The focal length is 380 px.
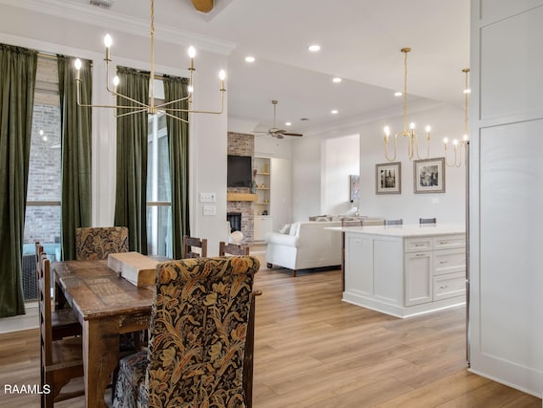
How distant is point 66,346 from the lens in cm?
201

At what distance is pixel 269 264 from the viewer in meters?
6.85

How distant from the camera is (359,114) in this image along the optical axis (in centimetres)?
906

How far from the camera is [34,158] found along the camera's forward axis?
11.9 ft

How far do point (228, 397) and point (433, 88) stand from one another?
20.0 ft

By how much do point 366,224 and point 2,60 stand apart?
210 inches

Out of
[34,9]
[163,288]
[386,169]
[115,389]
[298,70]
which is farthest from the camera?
[386,169]

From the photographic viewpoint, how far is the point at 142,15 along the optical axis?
3852 millimetres

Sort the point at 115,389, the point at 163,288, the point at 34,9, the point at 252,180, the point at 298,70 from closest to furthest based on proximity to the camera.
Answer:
1. the point at 163,288
2. the point at 115,389
3. the point at 34,9
4. the point at 298,70
5. the point at 252,180

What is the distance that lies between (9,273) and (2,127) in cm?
130

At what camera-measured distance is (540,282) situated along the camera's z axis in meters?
2.36

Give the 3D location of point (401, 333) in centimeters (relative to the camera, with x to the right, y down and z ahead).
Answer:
(121, 121, 353)

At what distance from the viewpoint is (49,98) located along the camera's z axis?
12.0 ft

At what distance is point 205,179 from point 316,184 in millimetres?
6383

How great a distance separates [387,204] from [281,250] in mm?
3312

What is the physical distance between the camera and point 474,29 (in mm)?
2673

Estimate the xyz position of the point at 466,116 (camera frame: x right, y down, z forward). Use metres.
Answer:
(3.55, -1.60, 6.93)

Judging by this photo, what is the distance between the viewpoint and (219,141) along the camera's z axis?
4.56 metres

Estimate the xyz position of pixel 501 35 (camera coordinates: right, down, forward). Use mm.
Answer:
(1535, -1121, 2533)

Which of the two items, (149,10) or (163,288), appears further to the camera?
(149,10)

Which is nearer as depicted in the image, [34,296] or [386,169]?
[34,296]

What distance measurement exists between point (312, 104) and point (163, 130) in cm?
462

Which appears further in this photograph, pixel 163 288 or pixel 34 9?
pixel 34 9
